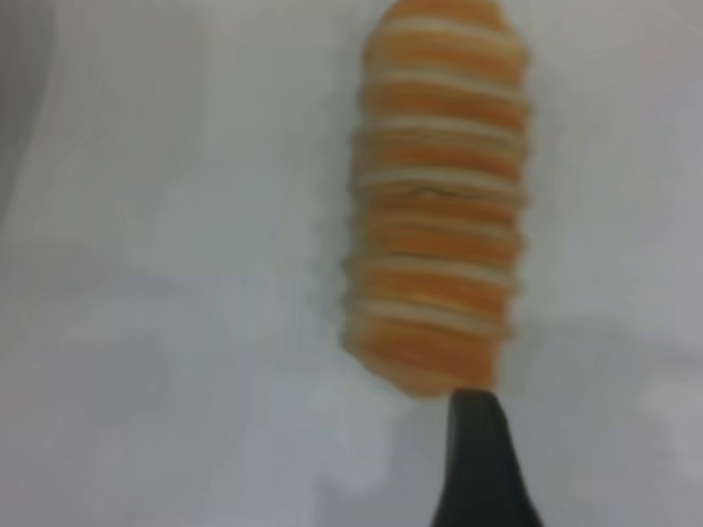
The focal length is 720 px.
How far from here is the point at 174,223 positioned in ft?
0.94

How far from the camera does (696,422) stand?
0.904 feet

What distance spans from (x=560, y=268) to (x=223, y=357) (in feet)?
0.44

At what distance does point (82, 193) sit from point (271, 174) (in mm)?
75

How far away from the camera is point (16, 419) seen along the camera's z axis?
0.27m

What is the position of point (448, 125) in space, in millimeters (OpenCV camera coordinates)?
(34, -48, 254)

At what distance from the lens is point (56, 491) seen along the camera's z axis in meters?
0.27

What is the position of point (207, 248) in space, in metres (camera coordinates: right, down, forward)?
(-0.057, -0.006, 0.284)

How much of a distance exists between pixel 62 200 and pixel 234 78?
0.277ft

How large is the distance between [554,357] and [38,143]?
219mm

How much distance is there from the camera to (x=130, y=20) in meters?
0.30

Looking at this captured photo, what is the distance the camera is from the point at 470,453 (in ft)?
0.33

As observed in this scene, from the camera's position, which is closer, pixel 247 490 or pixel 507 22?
pixel 247 490

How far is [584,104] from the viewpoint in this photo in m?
0.30

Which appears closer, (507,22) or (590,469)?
(590,469)

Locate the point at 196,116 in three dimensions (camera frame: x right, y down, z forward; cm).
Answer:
(-6.3, -6.0, 29.5)

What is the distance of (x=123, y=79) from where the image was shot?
29.7 cm

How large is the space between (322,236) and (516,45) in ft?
0.34

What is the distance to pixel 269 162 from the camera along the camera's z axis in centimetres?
29.1

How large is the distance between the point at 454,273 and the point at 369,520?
9.8cm
